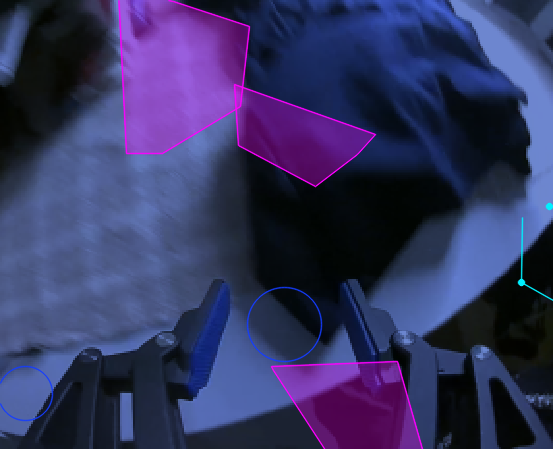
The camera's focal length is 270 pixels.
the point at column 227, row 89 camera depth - 0.197 m
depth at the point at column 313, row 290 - 0.156 m
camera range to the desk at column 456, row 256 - 0.186 m
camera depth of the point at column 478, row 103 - 0.169 m
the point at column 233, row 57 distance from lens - 0.210 m
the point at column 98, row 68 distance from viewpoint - 0.166 m
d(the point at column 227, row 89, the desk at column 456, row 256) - 0.231 m
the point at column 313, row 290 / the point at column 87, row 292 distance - 0.147 m
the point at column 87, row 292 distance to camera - 0.144 m
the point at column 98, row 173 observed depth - 0.165 m
